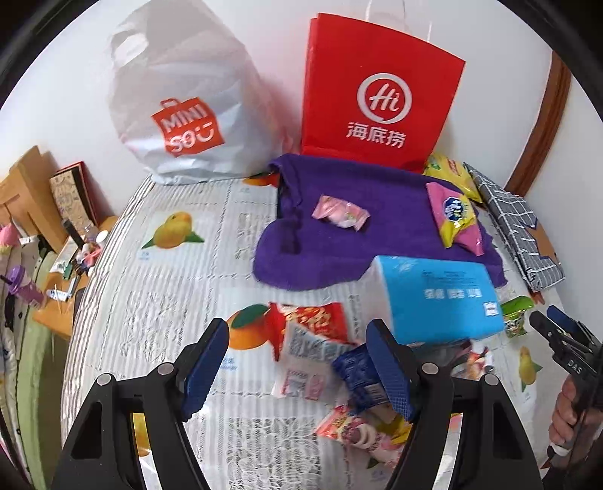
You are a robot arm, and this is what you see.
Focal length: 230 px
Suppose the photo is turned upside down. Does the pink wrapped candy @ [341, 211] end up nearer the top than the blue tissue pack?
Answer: no
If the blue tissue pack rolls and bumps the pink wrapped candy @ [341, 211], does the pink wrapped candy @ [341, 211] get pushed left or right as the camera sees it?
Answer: left
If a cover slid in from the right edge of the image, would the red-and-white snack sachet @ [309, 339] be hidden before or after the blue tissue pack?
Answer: after
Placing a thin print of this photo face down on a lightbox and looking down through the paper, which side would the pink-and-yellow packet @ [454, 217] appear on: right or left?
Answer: left
